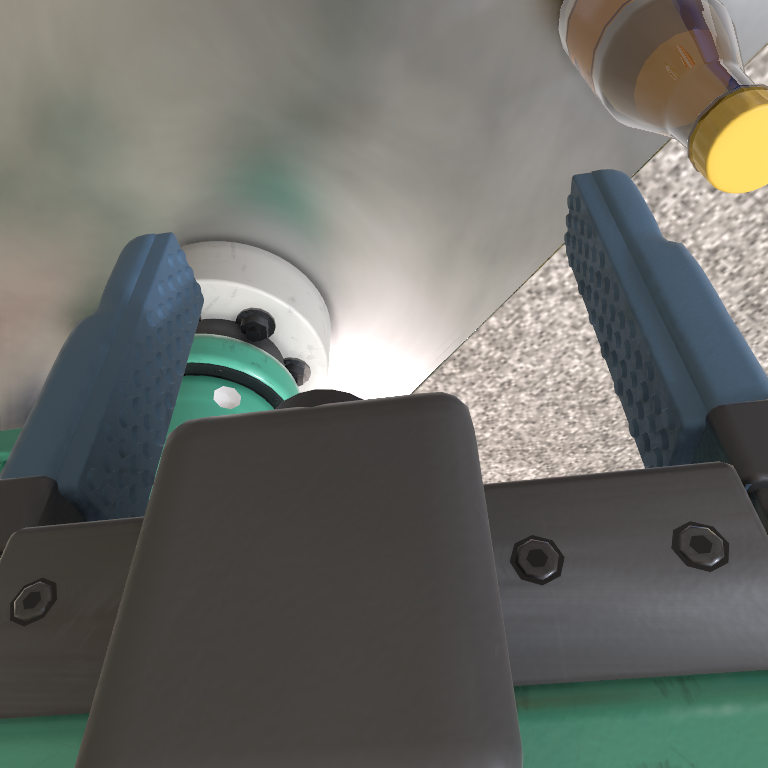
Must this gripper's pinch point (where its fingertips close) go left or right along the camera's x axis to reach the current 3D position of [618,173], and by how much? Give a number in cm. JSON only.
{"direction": "right", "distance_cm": 4.5}

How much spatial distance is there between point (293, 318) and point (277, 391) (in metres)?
0.055

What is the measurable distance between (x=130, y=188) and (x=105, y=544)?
36.8 centimetres

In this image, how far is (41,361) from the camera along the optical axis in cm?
48.1

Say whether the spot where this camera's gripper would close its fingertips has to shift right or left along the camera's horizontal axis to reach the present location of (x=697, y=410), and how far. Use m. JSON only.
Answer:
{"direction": "right", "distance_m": 0.040}

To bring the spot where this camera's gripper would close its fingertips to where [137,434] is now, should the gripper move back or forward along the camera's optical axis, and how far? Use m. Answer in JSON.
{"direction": "back", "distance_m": 0.027}

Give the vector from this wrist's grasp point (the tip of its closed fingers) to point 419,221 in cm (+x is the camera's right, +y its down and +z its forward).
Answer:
(2.5, -7.7, 27.7)

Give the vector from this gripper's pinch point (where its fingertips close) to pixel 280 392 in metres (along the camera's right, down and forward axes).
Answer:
(-0.060, 0.034, 0.244)

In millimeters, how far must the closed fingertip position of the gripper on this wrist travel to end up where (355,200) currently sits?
280

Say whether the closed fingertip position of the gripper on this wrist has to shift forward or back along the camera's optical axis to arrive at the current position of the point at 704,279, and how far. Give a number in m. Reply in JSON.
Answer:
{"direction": "back", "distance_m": 0.035}

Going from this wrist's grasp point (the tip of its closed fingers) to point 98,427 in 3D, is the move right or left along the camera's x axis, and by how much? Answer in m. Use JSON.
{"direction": "left", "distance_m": 0.039}

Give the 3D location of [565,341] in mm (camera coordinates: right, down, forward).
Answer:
(485, -113, 1643)

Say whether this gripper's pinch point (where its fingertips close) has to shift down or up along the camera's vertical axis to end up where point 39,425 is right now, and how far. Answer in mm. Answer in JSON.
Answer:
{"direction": "down", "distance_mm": 35}

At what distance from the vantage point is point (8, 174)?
373 mm

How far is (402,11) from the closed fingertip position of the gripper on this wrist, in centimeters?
25.2

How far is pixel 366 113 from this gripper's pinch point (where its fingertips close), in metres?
0.260

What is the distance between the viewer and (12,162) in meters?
0.368

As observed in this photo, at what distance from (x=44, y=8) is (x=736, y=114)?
0.325 m

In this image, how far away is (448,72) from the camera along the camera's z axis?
13.29 inches

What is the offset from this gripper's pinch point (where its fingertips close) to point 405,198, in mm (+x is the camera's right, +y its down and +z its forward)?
(16, -89, 265)
